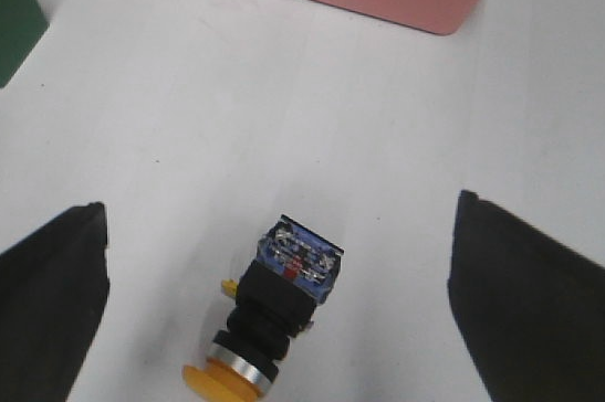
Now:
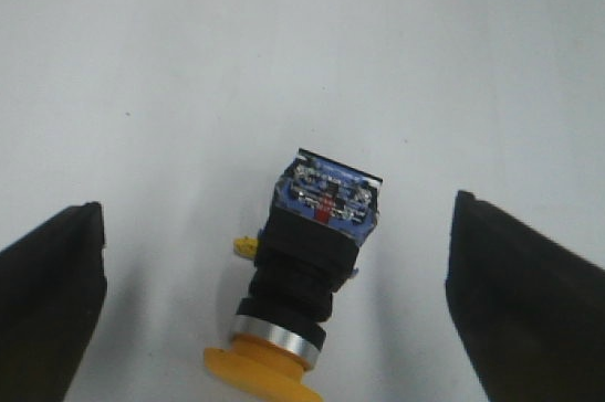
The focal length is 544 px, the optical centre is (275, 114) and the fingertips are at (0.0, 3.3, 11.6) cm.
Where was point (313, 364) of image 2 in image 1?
[265, 392]
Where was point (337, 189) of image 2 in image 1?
[306, 253]
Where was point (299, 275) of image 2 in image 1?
[264, 319]
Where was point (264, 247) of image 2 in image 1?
[241, 292]
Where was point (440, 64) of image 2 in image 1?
[420, 153]
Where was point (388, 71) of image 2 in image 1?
[374, 153]
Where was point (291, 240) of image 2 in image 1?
[262, 290]
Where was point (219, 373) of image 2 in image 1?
[193, 387]
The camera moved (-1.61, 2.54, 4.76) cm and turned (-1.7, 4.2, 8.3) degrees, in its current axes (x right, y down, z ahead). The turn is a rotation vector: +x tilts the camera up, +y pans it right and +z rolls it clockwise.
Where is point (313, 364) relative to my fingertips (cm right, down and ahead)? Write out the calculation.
In image 1: (265, 392)
Lens distortion: small
With the camera's turn undone = (265, 392) rotated by (1.7, -4.2, -8.3) degrees = (264, 374)
Disparity in x = 264 - 313 = -49 px
Pixels from centre = 264 - 275 = -11 px
Depth = (focal length * move right - pixels from centre * move ahead) / disparity = (544 * (-1.61) - (-11) * 4.76) / (-49) = (-875.84 - (-52.36)) / (-49) = -823.48 / (-49) = 16.8 cm
Right of the camera = (x - centre x) * depth / focal length = (313 - 275) * 16.8 / 544 = 1.2 cm
Down from the camera = (y - centre y) * depth / focal length = (364 - 114) * 16.8 / 544 = 7.7 cm
Offset = (right, down, depth) - fingertips = (1.2, 7.7, 16.8) - (0.0, 3.3, 11.6) = (1.2, 4.4, 5.2) cm
Is that point where the fingertips would close? no
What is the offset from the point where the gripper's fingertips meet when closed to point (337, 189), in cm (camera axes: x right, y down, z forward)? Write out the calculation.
In image 1: (306, 253)
Lens distortion: small
With the camera's turn undone = (306, 253) rotated by (1.7, -4.2, -8.3) degrees = (285, 233)
Disparity in x = 285 - 337 = -52 px
Pixels from centre = 285 - 275 = 10 px
Depth = (focal length * move right - pixels from centre * move ahead) / disparity = (544 * (-1.61) - 10 * 4.76) / (-52) = (-875.84 - 47.6) / (-52) = -923.44 / (-52) = 17.8 cm
Right of the camera = (x - centre x) * depth / focal length = (337 - 275) * 17.8 / 544 = 2.0 cm
Down from the camera = (y - centre y) * depth / focal length = (189 - 114) * 17.8 / 544 = 2.5 cm
Offset = (right, down, depth) - fingertips = (2.0, 2.5, 17.8) - (0.0, 3.3, 11.6) = (2.0, -0.8, 6.2) cm
Is that point where the fingertips would close? no
